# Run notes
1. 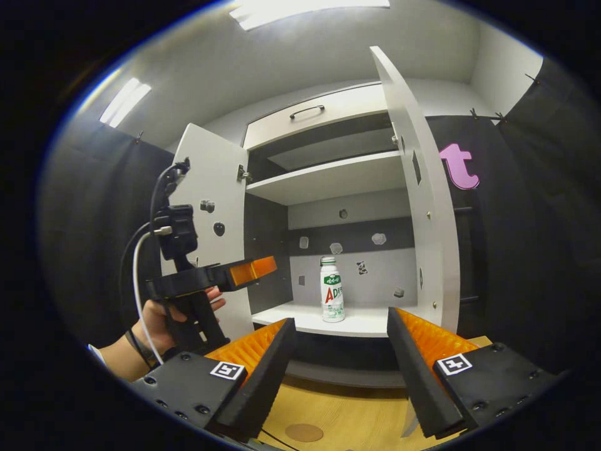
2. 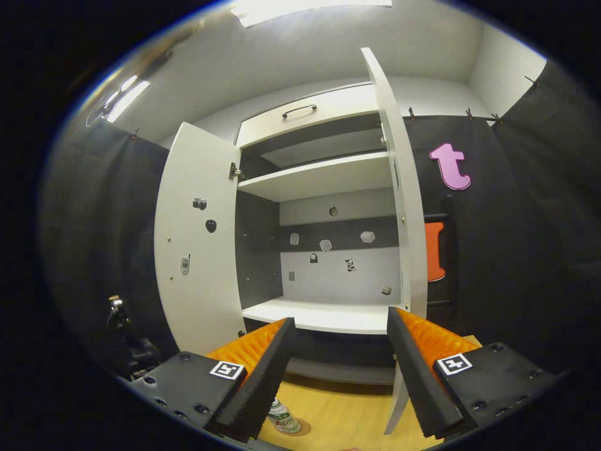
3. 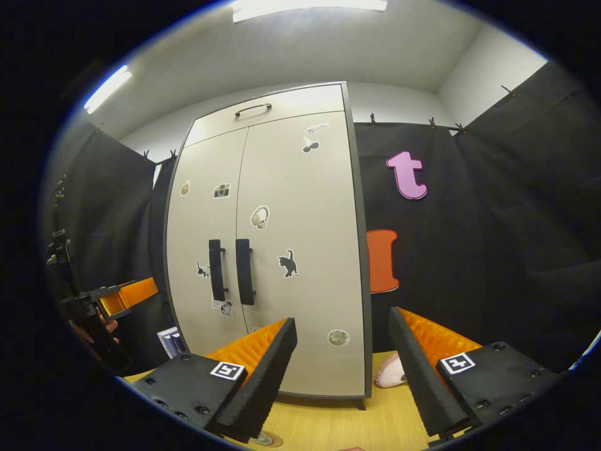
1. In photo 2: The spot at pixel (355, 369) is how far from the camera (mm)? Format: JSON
{"value_mm": 436}
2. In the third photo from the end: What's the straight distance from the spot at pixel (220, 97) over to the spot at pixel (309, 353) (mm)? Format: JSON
{"value_mm": 2802}
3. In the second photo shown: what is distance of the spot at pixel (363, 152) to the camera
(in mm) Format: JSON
{"value_mm": 703}
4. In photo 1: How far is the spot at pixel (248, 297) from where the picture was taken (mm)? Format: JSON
{"value_mm": 584}
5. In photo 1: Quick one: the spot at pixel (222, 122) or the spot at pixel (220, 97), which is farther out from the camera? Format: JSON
{"value": "spot at pixel (222, 122)"}
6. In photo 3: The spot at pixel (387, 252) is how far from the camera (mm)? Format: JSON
{"value_mm": 823}
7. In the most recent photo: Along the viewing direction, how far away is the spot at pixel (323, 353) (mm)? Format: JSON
{"value_mm": 337}
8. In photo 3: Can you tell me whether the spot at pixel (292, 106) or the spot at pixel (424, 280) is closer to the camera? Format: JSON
{"value": "spot at pixel (292, 106)"}
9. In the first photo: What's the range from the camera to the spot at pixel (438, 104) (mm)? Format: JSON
{"value_mm": 1062}
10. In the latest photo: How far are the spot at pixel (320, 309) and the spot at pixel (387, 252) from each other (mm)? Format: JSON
{"value_mm": 591}
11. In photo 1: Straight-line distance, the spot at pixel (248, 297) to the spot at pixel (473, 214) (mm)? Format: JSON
{"value_mm": 978}
